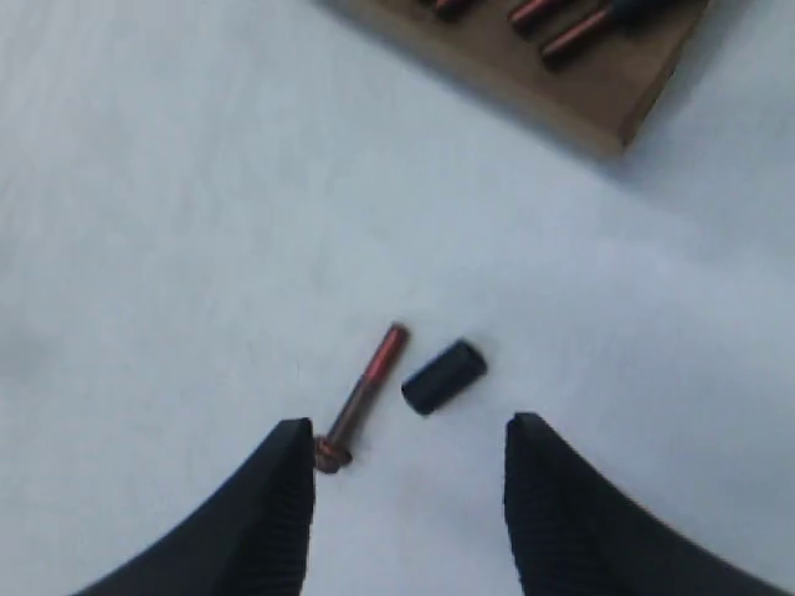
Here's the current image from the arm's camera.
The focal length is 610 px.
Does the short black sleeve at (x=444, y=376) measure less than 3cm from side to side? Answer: yes
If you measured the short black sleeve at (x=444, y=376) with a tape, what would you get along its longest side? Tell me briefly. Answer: At full length, the short black sleeve at (x=444, y=376) measures close to 3.8cm.
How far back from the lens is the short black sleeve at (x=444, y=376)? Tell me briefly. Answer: Along the camera's viewing axis, the short black sleeve at (x=444, y=376) is 25.3cm out.
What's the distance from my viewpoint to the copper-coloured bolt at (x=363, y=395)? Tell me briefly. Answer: The copper-coloured bolt at (x=363, y=395) has a depth from the camera of 26.9cm.
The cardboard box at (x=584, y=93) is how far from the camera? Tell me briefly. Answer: The camera is separated from the cardboard box at (x=584, y=93) by 23.8cm.
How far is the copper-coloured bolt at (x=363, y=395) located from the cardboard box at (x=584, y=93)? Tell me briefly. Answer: The copper-coloured bolt at (x=363, y=395) and the cardboard box at (x=584, y=93) are 15.5cm apart.
